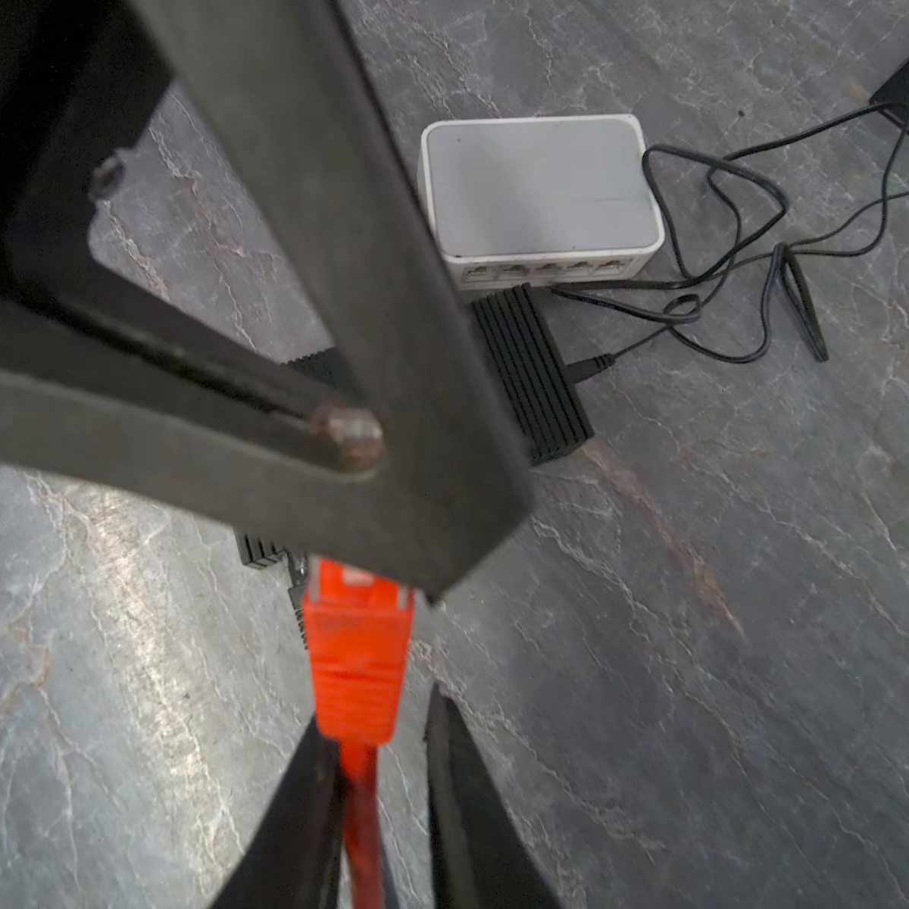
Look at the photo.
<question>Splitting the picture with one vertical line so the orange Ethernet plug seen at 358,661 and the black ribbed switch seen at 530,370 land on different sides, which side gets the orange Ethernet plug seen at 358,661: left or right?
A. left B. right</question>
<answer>A</answer>
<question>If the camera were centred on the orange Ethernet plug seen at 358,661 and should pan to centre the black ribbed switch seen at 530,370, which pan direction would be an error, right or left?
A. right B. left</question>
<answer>B</answer>
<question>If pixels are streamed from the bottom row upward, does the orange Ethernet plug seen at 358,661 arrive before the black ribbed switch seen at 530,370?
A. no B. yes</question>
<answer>B</answer>
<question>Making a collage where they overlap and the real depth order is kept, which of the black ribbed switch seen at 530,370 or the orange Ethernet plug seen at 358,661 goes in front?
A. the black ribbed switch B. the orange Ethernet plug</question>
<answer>B</answer>
